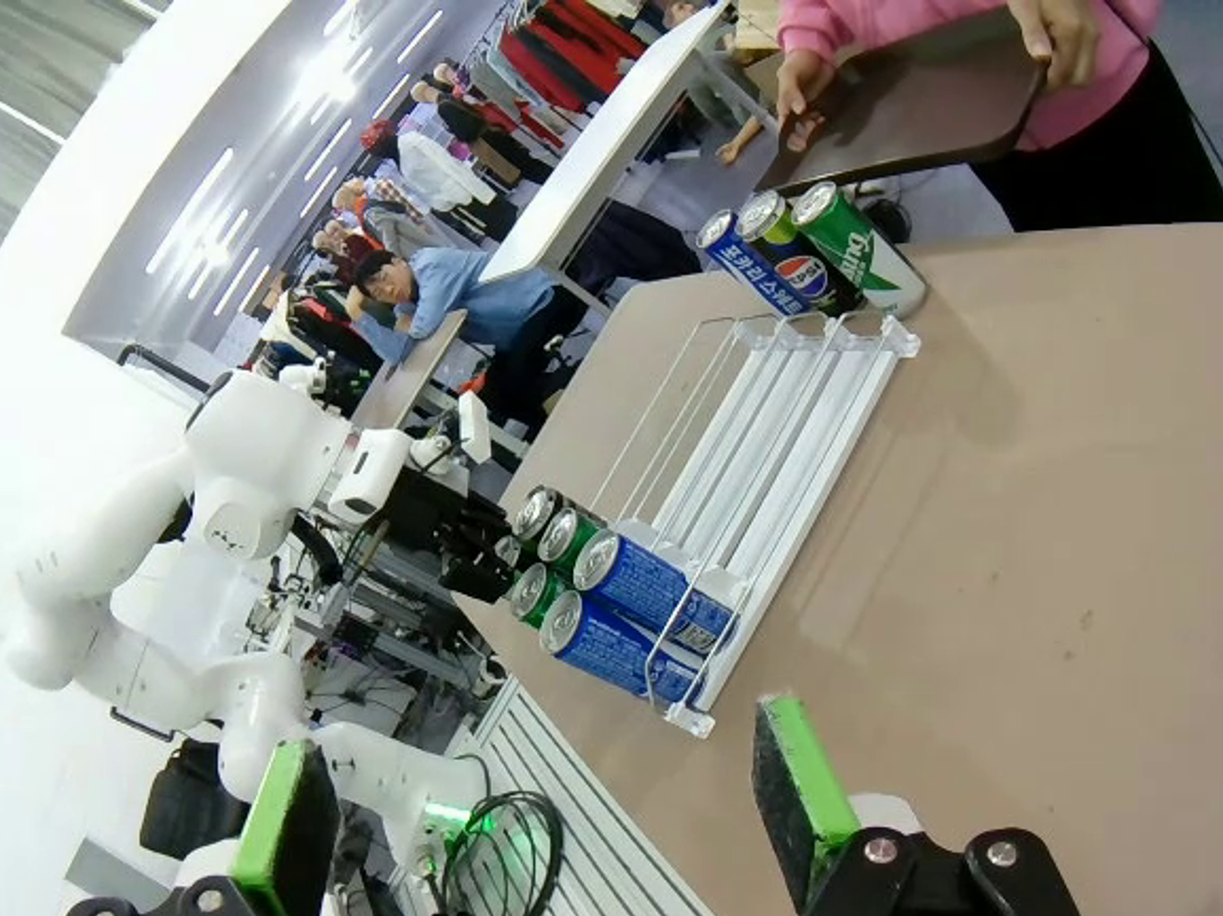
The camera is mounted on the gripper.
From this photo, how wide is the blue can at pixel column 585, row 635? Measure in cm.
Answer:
5 centimetres
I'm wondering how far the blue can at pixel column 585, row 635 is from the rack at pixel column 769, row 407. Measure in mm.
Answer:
319 millimetres
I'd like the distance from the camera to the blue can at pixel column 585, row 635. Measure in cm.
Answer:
56 centimetres
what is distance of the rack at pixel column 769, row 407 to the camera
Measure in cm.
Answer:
74 centimetres
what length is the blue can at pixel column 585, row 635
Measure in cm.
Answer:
13 centimetres
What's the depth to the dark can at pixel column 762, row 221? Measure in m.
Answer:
0.65 metres
